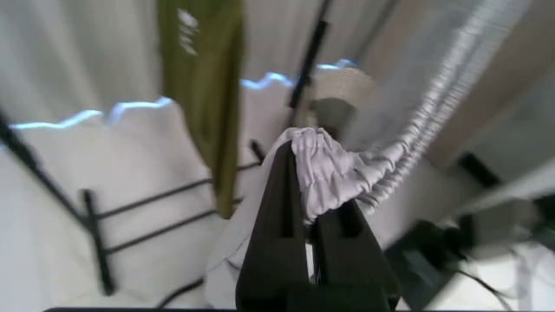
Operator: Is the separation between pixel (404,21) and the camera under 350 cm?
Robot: Yes.
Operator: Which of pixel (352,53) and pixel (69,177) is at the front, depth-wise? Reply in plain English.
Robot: It looks like pixel (69,177) is nearer.
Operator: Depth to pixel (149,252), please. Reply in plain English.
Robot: The depth is 100 cm.
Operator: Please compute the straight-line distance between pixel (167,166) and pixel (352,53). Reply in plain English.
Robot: 139 cm or so.
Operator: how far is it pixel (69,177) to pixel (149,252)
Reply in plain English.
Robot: About 46 cm, straight-line.
